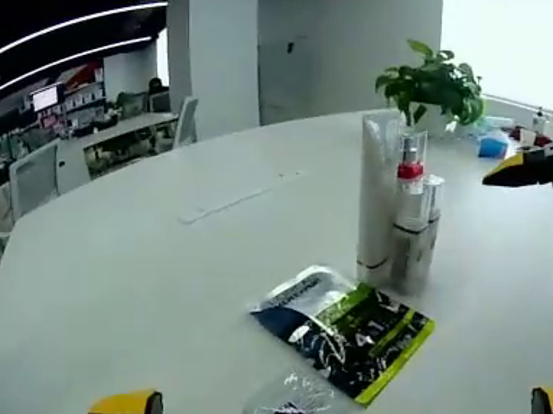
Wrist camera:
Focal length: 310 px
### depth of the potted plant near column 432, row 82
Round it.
0.86 meters

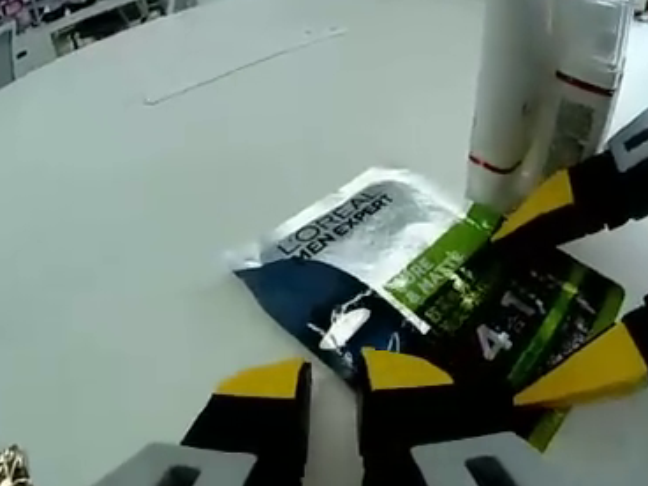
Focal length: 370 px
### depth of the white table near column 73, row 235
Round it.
0.21 meters

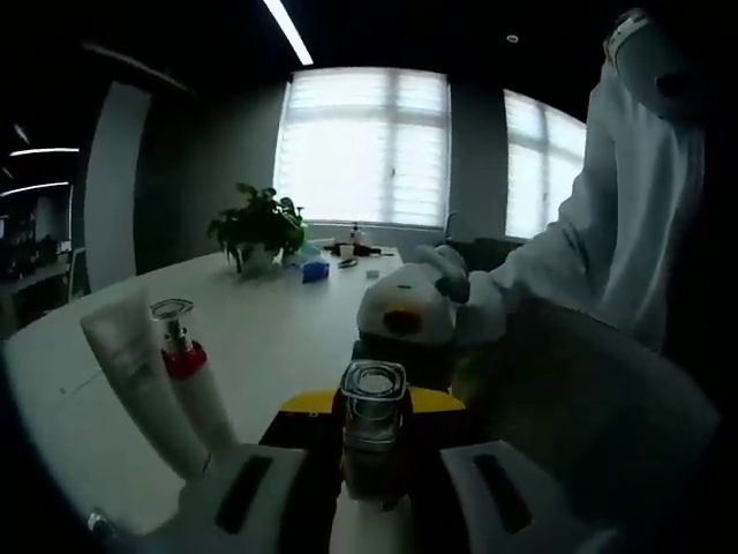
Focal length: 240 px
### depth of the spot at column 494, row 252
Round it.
1.74 meters

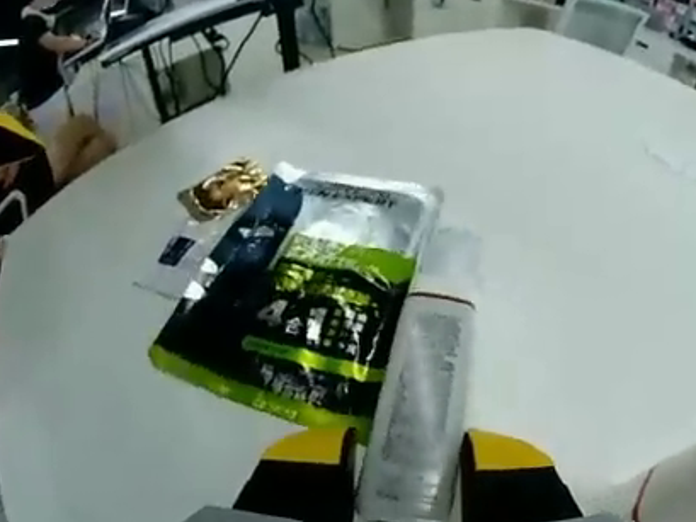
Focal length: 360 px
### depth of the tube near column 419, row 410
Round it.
0.10 meters

